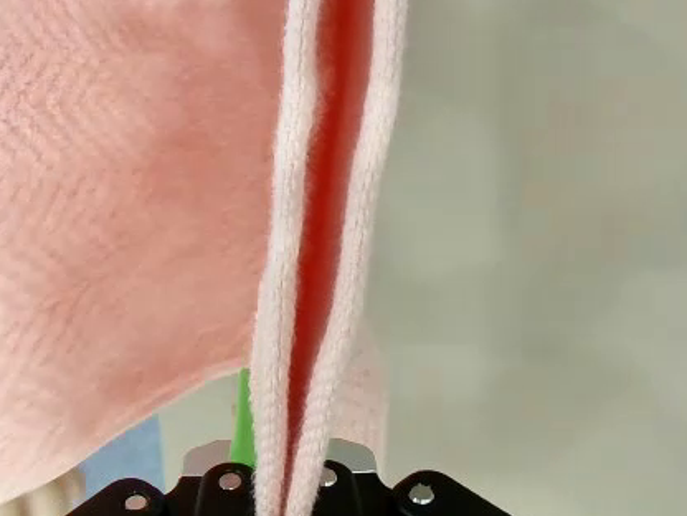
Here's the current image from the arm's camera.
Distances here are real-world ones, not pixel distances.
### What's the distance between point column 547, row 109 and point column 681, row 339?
The distance is about 9.1 in.

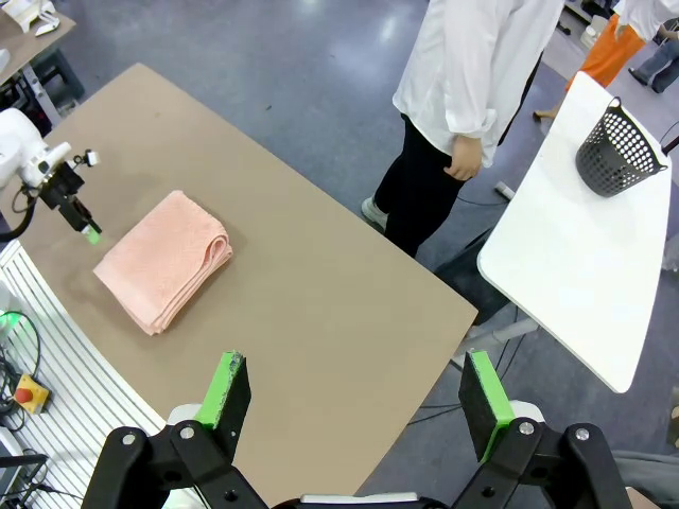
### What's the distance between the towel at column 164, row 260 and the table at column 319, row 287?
The distance is about 12.7 in.

